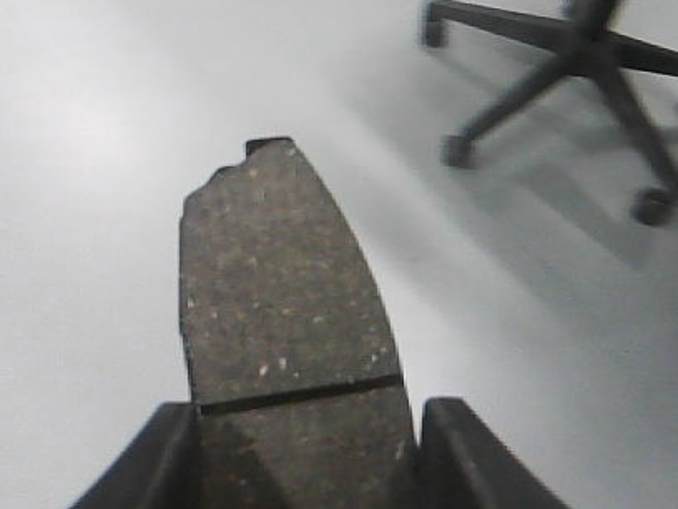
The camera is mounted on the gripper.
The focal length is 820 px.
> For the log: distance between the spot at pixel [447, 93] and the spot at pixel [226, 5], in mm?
474 millimetres
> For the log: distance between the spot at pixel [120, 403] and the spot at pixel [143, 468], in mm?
1052 millimetres
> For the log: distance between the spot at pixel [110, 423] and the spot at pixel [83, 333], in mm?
144 millimetres
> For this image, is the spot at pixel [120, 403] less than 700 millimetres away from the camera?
no
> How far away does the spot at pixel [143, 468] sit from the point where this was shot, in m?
0.101 metres
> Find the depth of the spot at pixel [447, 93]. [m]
1.570 metres
